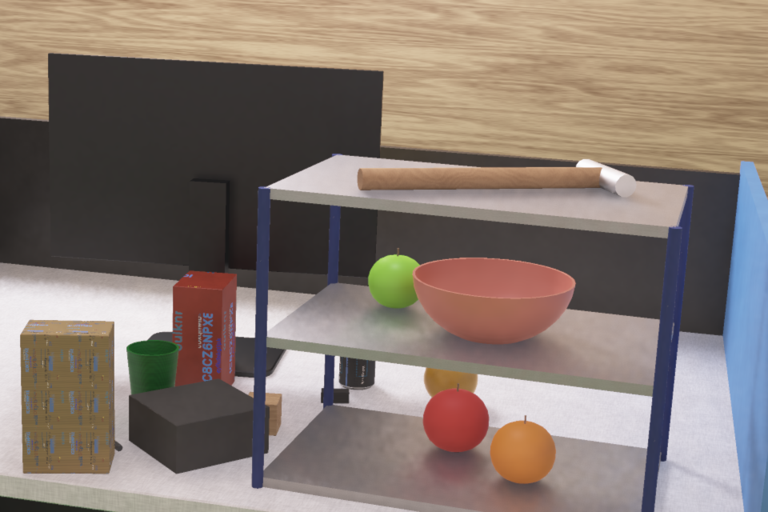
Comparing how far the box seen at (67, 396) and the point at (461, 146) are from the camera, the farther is the point at (461, 146).
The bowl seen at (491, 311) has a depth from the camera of 1.45 m.
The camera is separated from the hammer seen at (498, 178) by 1.50 m.
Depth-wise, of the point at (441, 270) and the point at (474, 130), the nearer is the point at (441, 270).
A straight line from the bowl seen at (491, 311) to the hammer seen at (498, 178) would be 0.16 m long.
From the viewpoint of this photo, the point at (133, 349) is 1.72 m away.
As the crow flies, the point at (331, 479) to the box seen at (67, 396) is 0.33 m.
